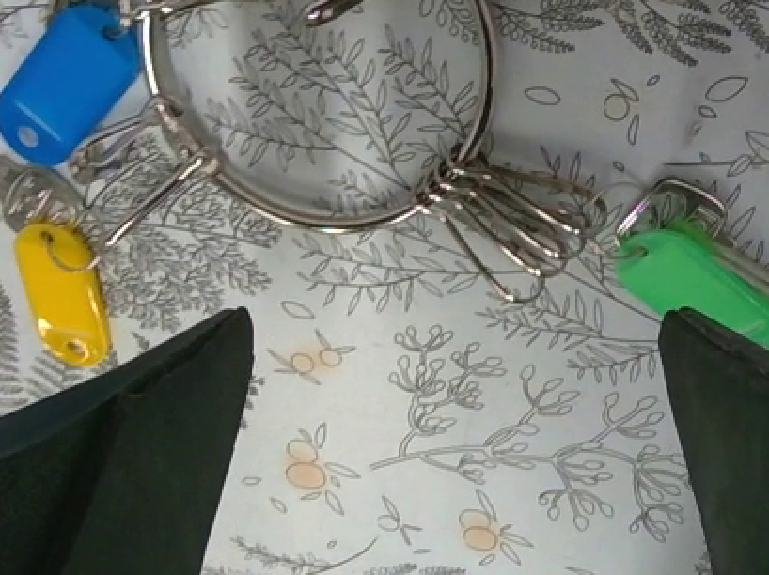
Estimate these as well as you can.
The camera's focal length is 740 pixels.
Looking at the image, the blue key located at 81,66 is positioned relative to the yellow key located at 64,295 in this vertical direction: up.
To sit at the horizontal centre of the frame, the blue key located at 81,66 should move right.
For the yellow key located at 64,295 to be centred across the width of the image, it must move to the right.
